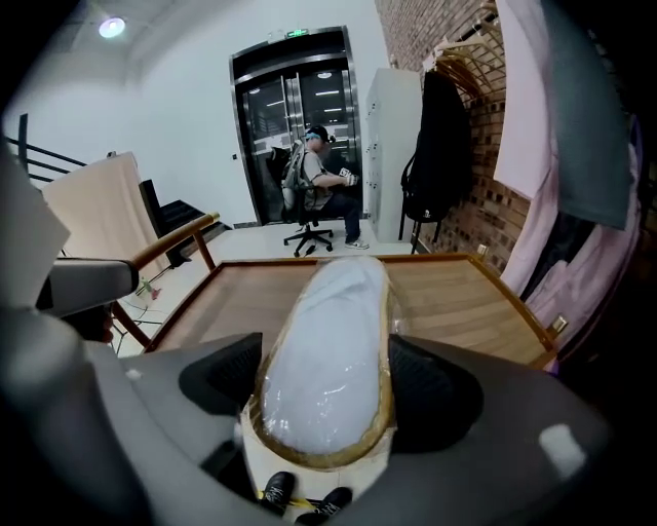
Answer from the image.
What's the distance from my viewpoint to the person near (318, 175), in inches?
Around 50.2 in.
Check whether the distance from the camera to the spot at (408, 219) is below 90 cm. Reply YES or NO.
NO
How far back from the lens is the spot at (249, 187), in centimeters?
Roughly 248.7 cm.
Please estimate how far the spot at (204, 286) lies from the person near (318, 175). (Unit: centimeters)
I get 128.7 cm.
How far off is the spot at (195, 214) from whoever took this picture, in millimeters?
Depth: 2763 mm.
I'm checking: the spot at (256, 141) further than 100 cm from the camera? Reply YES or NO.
YES
